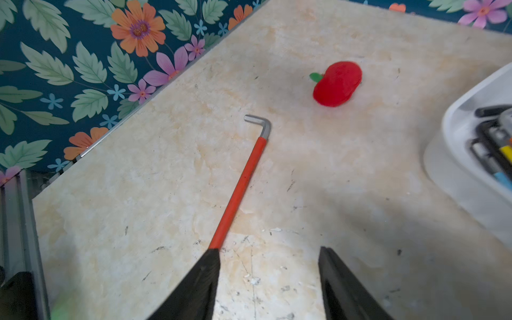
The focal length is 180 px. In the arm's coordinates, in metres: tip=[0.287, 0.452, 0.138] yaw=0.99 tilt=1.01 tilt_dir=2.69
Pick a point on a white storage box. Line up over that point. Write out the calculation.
White storage box: pixel (456, 171)
Where the gripper would land: (284, 265)
Gap right in the image ≈ 0.167 m
Gap up in the image ≈ 0.070 m
Image right, in the arm's axes = (cos(yaw), sin(yaw)) = (cos(0.99), sin(0.99)) = (0.549, 0.836)
Image up, in the arm's axes = (-sin(yaw), cos(yaw)) = (-0.836, 0.549)
Move = gap right · image right + gap up · image up = 0.167 · (0.549, 0.836) + 0.070 · (-0.836, 0.549) = (0.033, 0.178) m
Goal = tip + move = (0.287, 0.452) + (0.033, 0.178) = (0.320, 0.630) m
Distance to move = √(0.033² + 0.178²) = 0.181 m
Lined up before the move (within 0.02 m)? 0.181 ≥ 0.02, so no
